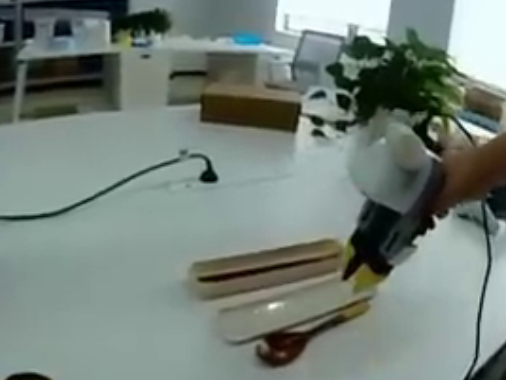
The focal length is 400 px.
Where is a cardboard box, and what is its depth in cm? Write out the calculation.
Position in the image: (231, 104)
Endpoints: (200, 100), (298, 111)
Size in pixels = √((298 - 200)² + (111 - 100)²) = 99 px
Physical size ≈ 29.8 cm
Distance = focal length · physical size / size in pixels = 400 · 29.8 / 99 = 120.4 cm
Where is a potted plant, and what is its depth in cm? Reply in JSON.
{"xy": [389, 80], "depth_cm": 109.5}
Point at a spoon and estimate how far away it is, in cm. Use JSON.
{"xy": [280, 346], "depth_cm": 42.2}
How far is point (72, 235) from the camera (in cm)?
60.4
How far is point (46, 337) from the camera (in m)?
0.412
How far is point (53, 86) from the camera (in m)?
4.854
